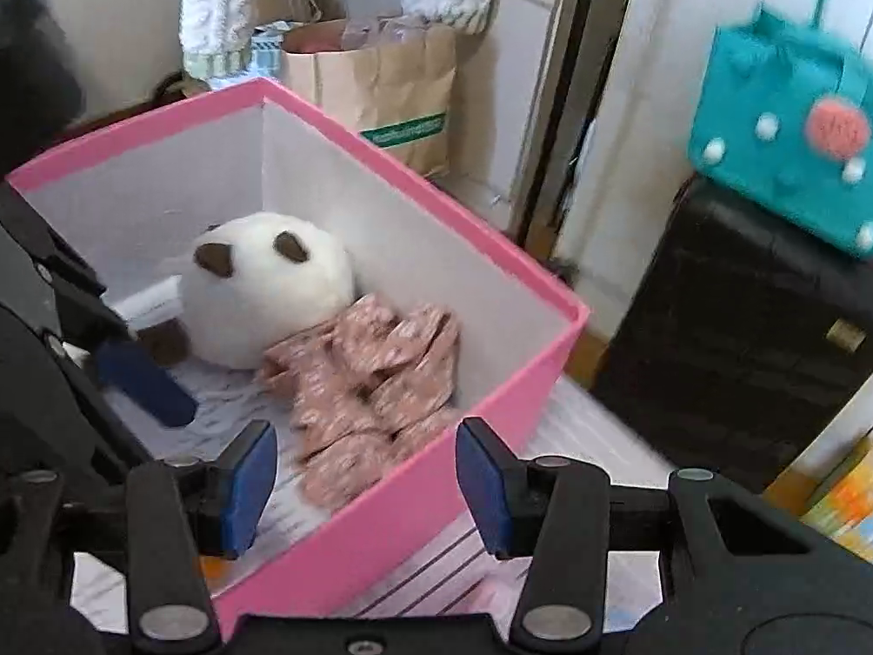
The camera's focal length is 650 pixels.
Q1. How wide is the plush, for grasping purposes?
A1. 8.3cm

Q2. I need to know which is nearer the camera, the teal bag or the plush.
A2. The plush

Q3. What's the straight distance from the black suitcase at (x=756, y=340) over to the teal bag at (x=817, y=140)?
A3. 27.4cm

Q4. i need the depth for the black suitcase
A4. 73.1cm

